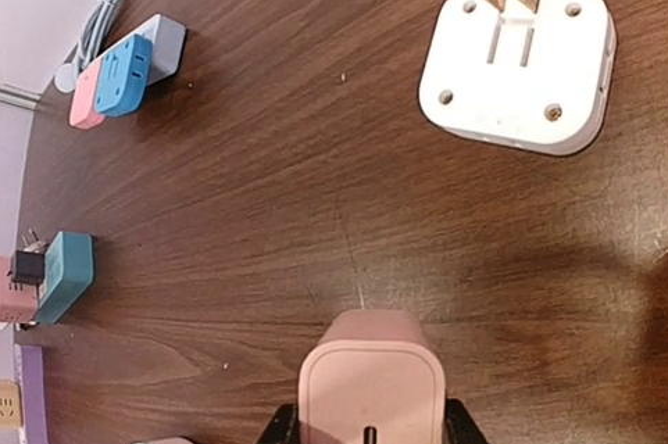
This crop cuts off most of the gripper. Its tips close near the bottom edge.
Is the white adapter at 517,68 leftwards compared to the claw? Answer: no
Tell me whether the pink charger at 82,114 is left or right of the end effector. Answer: With respect to the fingers, the pink charger at 82,114 is located on the left.
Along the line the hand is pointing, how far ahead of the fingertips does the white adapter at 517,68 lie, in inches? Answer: Projected onto the approach axis, the distance from the fingertips to the white adapter at 517,68 comes to 3.3 inches.
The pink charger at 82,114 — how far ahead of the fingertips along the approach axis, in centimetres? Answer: Depth-wise, along the approach, the pink charger at 82,114 lies in front of the fingers by 27.9 centimetres.
